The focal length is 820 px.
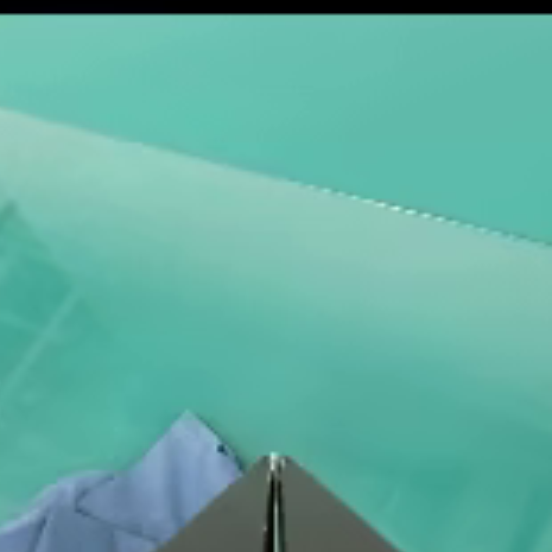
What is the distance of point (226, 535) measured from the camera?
4.85 inches

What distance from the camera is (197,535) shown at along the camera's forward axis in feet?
0.400

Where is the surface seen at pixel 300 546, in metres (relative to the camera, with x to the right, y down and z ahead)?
(0.004, 0.044, 0.130)

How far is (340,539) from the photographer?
0.411 ft

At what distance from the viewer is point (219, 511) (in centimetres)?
13.2

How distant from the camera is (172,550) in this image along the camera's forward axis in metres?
0.117

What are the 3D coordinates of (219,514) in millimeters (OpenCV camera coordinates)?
(-9, 39, 131)

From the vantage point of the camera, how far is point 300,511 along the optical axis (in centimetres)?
13.9

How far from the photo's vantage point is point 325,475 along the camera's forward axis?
2.011ft

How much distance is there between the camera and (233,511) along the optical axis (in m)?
0.133

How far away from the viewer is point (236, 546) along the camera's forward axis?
4.70 inches
